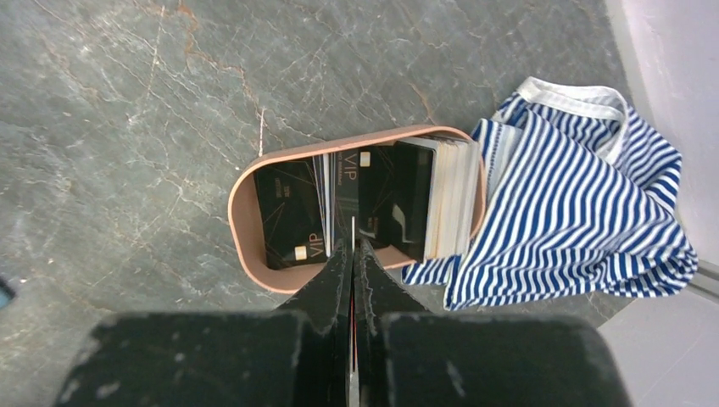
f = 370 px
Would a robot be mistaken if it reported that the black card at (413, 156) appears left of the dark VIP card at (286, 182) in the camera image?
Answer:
yes
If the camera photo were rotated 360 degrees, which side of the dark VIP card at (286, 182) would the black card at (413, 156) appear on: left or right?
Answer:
right
